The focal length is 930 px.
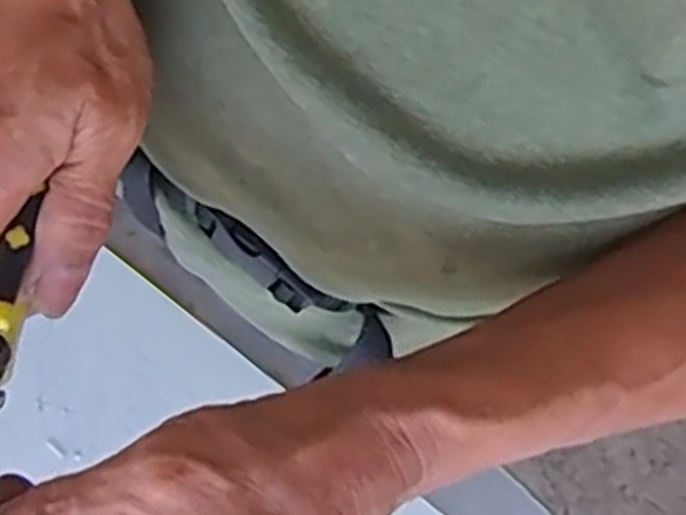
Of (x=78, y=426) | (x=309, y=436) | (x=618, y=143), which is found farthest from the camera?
(x=78, y=426)

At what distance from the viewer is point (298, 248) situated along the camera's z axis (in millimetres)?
349

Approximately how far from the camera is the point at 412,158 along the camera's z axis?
11.66 inches

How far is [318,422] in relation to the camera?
0.881ft

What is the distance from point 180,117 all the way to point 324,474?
141mm

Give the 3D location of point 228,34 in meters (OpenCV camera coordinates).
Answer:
(-0.039, -0.075, 0.305)

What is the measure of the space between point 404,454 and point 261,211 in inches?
4.15

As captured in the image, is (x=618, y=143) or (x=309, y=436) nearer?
(x=309, y=436)

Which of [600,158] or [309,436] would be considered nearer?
[309,436]

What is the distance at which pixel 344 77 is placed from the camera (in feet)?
0.964

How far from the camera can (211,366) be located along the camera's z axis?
53.3 cm

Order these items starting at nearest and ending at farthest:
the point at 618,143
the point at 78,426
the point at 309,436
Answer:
the point at 309,436 → the point at 618,143 → the point at 78,426

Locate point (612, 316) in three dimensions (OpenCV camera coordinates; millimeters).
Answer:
(82, 17, 313)

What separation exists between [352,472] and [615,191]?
0.123 metres

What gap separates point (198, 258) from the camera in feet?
1.329

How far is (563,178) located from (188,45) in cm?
13.2

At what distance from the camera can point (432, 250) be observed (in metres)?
0.337

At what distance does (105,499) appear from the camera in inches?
9.75

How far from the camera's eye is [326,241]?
0.340 m

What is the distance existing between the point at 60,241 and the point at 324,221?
98 millimetres

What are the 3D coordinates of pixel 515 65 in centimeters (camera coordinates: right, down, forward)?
(5.1, -5.9, 29.2)

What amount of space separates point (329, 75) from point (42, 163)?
93 millimetres
